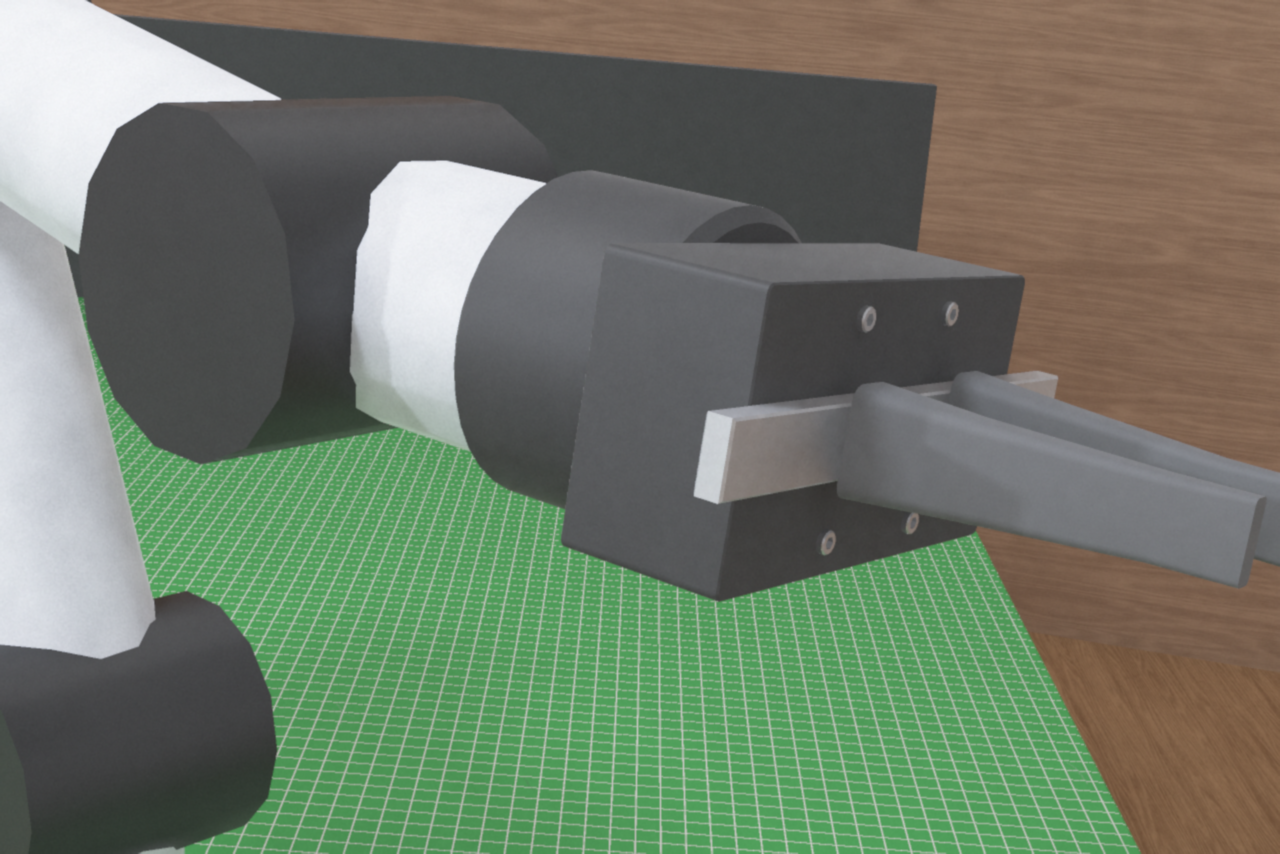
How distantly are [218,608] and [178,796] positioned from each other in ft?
0.21

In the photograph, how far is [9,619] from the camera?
589mm

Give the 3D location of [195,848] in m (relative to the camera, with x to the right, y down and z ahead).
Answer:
(-0.188, 0.178, 0.824)

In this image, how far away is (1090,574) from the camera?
310.5 cm

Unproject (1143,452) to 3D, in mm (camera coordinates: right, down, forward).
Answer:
(95, 5, 366)

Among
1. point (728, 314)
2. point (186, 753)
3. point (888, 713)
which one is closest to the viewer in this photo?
point (728, 314)

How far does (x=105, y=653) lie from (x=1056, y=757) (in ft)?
1.81

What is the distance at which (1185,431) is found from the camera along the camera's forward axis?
118.73 inches

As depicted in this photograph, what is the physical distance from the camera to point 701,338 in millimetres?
347

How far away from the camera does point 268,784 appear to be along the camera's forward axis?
0.63m

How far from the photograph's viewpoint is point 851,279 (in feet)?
1.19

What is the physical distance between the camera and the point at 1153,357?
3.00 m

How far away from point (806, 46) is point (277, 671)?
2176 mm

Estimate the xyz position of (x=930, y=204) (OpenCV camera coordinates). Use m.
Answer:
(0.451, -0.345, 3.030)

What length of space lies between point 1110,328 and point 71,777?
260.8cm

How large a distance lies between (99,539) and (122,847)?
9.4cm

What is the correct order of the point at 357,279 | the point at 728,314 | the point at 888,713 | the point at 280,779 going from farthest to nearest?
1. the point at 888,713
2. the point at 280,779
3. the point at 357,279
4. the point at 728,314

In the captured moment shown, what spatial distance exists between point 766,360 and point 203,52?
1515mm

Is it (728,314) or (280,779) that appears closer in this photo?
(728,314)

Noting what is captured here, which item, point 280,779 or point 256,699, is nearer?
point 256,699

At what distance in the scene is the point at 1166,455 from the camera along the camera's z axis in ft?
1.19

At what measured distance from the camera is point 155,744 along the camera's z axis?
1.937 feet

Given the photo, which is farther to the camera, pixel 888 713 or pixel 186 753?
pixel 888 713
